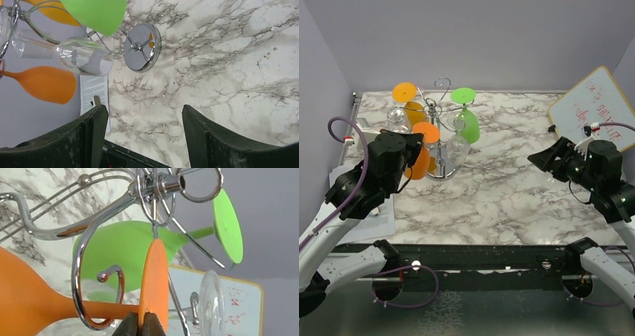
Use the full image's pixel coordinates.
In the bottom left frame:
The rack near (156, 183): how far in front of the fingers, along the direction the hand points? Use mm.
About 117 mm.
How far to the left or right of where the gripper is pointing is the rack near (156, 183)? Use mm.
From here, 6 mm right.
